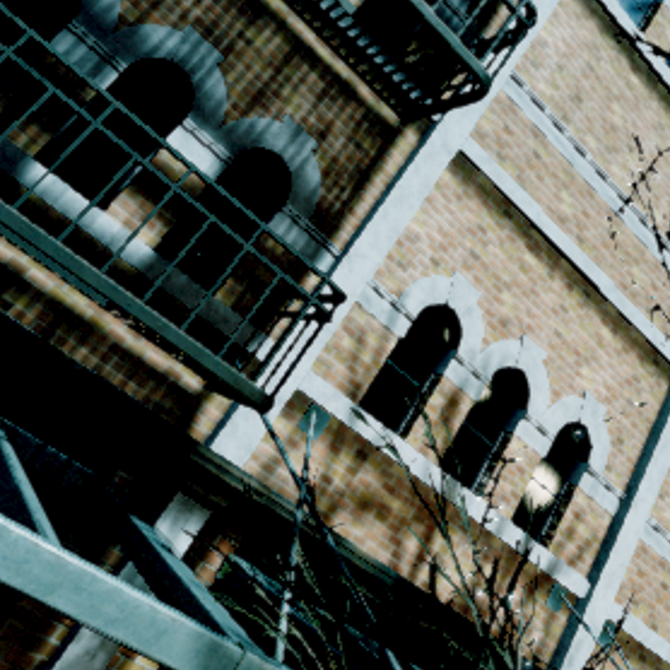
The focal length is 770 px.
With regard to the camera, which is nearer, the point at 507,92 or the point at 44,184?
the point at 44,184

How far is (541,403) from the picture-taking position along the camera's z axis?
7.38 metres

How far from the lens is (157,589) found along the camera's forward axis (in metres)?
4.06

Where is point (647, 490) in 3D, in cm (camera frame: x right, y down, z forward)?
(319, 156, 787)

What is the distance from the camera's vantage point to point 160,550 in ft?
14.0

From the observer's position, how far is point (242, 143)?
234 inches

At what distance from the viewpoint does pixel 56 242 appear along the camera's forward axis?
4180 mm

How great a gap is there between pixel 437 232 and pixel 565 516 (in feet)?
10.0

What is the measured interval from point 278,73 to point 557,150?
9.75 ft

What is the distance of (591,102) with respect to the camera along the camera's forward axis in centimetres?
744

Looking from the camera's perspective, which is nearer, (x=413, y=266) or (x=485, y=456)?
(x=413, y=266)

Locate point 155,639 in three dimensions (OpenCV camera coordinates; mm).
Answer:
(-557, 968, 2965)

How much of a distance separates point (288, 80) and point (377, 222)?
135cm

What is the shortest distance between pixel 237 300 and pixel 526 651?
167 inches

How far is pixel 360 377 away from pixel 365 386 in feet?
0.30

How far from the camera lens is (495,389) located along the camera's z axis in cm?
737

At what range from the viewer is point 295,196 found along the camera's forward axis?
6155 millimetres

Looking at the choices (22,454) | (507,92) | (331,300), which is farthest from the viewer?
(507,92)

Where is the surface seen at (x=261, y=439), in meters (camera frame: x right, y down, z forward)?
(-0.50, 0.73, 6.25)

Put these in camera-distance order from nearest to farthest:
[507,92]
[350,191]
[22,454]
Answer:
[22,454] → [350,191] → [507,92]

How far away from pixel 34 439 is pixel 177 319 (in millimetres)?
1121

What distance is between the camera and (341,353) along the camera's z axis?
21.2ft

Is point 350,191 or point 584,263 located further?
point 584,263
